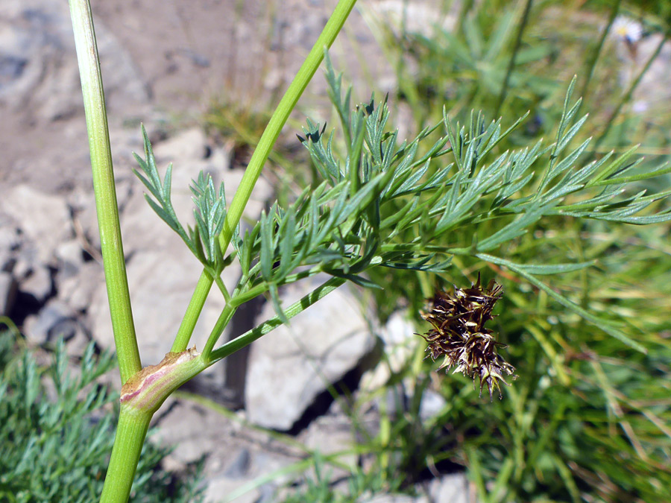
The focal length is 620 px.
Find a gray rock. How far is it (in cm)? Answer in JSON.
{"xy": [305, 355], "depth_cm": 38.0}
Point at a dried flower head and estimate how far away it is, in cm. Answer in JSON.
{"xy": [467, 334], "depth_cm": 13.3}
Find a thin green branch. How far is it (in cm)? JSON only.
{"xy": [274, 320], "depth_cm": 12.9}
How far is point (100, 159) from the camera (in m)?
0.131
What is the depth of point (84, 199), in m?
0.419
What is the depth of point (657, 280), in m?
0.419
